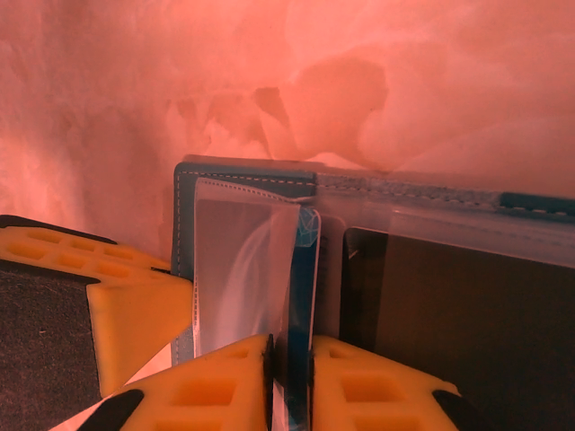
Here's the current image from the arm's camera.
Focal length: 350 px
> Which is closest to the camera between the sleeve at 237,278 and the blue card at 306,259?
blue card
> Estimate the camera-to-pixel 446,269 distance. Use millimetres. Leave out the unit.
73
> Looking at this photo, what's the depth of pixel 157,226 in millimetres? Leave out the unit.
143
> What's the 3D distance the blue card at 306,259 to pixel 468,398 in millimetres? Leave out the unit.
45
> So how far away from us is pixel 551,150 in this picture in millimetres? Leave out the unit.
64
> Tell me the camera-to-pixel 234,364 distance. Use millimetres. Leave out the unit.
73
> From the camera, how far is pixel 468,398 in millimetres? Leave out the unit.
74
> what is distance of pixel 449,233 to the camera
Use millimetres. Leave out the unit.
72
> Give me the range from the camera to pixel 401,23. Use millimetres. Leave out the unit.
77
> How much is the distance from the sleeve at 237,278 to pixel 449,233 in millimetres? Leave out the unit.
62
